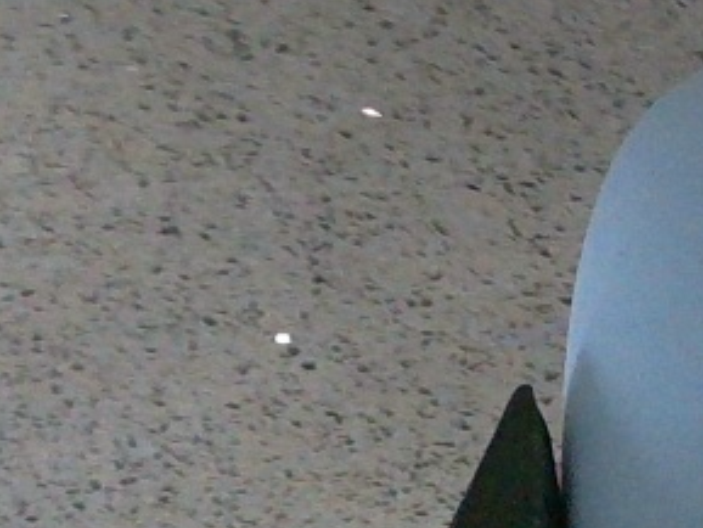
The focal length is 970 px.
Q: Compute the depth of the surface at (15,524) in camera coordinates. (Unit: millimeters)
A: approximately 269 millimeters
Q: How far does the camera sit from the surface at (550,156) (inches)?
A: approximately 8.1 inches
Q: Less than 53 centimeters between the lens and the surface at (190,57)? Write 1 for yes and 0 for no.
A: 1
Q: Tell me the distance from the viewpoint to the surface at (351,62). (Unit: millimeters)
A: approximately 213 millimeters
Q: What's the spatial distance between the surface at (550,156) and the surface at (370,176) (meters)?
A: approximately 0.041 meters
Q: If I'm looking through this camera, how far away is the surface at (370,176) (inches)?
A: approximately 8.6 inches
